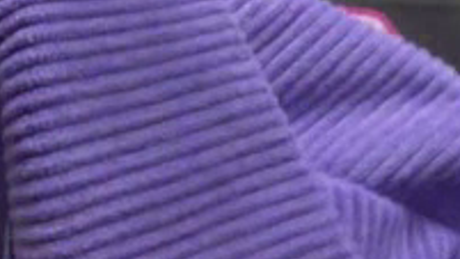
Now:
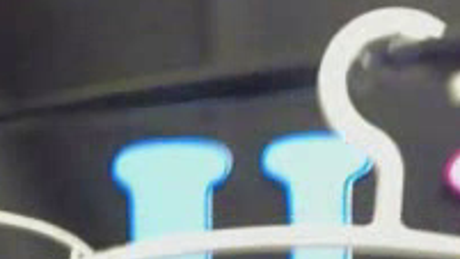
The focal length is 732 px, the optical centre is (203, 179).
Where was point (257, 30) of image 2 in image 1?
out of view
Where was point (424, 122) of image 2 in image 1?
out of view
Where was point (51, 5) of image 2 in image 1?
out of view
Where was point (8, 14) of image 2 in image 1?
out of view
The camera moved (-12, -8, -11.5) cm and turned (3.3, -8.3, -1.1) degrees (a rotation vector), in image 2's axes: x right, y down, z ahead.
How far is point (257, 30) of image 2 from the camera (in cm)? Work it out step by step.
Match in image 1: out of view, so can't triangulate
Depth ≈ 82.8 cm
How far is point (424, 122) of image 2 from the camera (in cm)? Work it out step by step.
Match in image 1: out of view, so can't triangulate
Depth ≈ 74.2 cm
